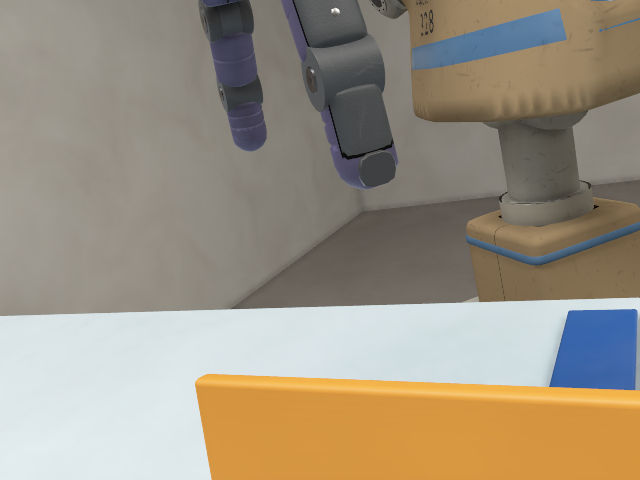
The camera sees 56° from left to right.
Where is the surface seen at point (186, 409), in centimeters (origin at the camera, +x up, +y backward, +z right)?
(-13.7, -49.1, -10.8)

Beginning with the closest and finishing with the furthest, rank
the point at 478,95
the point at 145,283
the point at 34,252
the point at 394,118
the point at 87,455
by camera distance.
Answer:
the point at 87,455 < the point at 478,95 < the point at 34,252 < the point at 145,283 < the point at 394,118

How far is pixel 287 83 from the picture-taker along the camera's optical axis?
3.917 metres

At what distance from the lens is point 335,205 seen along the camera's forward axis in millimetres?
4351

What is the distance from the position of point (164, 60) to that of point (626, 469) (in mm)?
3080

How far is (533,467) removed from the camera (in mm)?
133

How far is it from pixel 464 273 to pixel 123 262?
1.580 meters

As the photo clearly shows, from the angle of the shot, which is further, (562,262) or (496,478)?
(562,262)

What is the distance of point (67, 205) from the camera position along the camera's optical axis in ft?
7.885

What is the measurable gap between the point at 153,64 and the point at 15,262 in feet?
3.890

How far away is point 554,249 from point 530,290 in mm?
66

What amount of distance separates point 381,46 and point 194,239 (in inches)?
82.20

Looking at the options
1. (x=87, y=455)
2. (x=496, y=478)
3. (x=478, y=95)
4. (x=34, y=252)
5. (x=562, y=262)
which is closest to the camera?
(x=496, y=478)

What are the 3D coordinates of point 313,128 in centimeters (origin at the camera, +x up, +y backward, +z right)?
(76.6, -416.4, -4.5)

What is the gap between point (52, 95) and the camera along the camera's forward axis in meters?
2.384

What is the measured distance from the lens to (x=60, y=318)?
834mm

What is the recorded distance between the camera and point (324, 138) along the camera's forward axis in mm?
4289

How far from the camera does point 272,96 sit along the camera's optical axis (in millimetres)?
3751

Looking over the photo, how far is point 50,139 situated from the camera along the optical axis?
7.744 ft

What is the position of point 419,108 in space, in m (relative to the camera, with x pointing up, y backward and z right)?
(0.205, -0.943, 0.155)

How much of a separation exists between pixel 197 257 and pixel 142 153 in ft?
1.923

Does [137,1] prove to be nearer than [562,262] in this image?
No

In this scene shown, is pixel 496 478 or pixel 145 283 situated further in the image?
pixel 145 283
